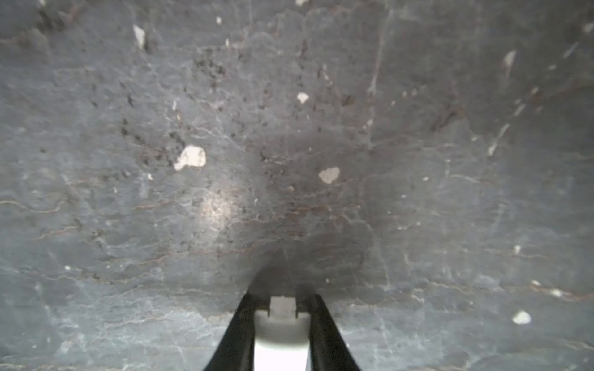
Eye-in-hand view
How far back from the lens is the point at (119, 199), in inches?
I'd say 3.3 in.

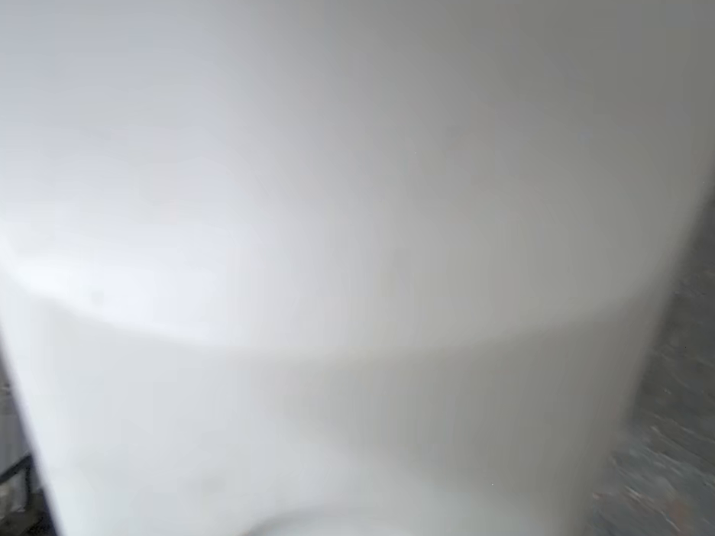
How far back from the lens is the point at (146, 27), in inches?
I'd say 1.4 in.

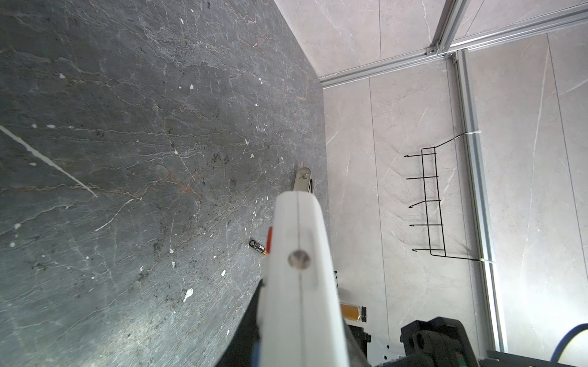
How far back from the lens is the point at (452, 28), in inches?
I'd say 23.4 in.

